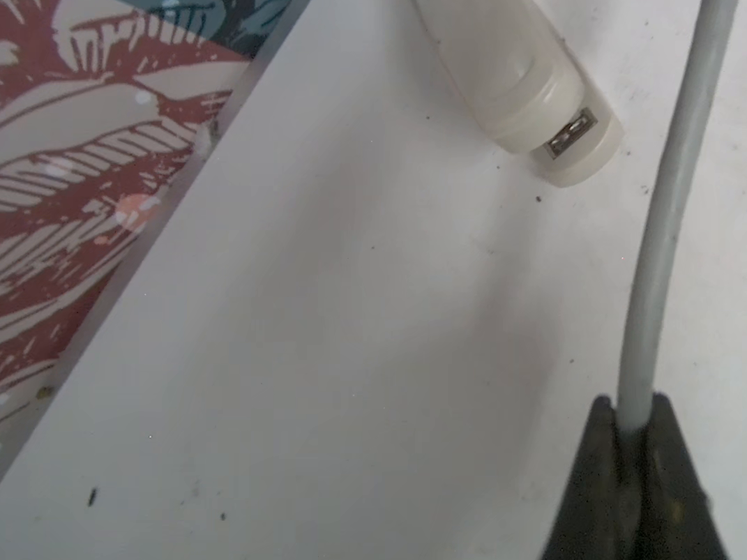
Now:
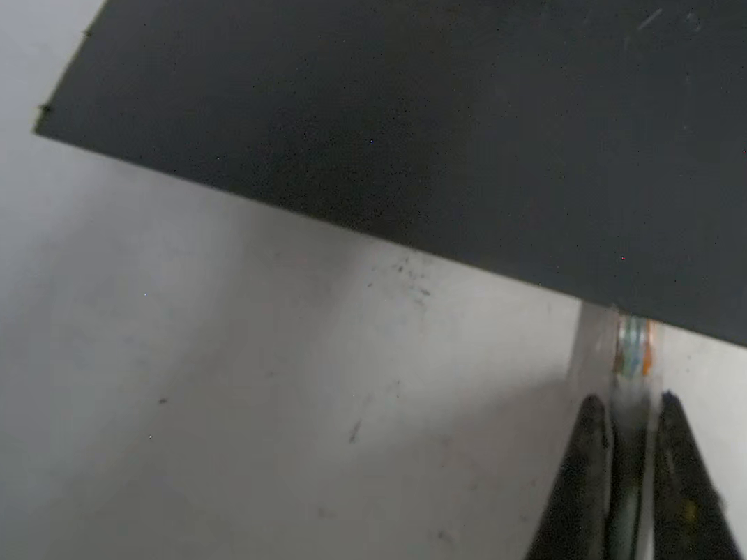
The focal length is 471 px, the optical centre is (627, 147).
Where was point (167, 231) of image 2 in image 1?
out of view
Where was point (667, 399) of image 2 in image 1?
on the gripper
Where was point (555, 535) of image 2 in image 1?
on the gripper
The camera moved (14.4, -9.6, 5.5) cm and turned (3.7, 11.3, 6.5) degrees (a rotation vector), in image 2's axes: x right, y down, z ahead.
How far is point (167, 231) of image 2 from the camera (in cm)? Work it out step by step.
In image 1: out of view, so can't triangulate
Depth by eye ≈ 12.0 cm
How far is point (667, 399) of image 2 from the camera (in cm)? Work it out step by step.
In image 1: it moves with the camera, so can't triangulate
Depth by eye ≈ 9.1 cm
